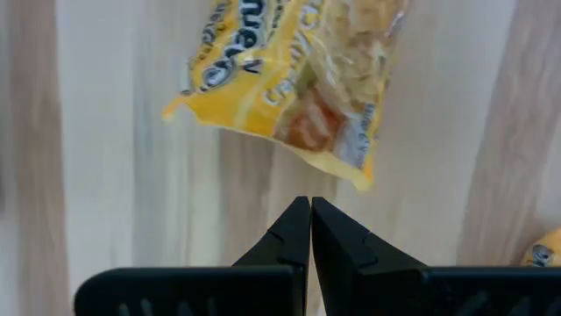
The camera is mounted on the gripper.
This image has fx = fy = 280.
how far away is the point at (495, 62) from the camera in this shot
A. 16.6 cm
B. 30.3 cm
A
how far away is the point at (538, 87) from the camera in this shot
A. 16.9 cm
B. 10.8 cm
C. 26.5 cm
A
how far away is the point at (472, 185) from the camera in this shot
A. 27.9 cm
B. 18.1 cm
B
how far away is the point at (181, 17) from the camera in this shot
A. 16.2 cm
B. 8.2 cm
A
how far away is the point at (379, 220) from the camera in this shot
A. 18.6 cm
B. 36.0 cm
A
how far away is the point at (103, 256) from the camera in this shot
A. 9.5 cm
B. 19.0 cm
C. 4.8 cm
B
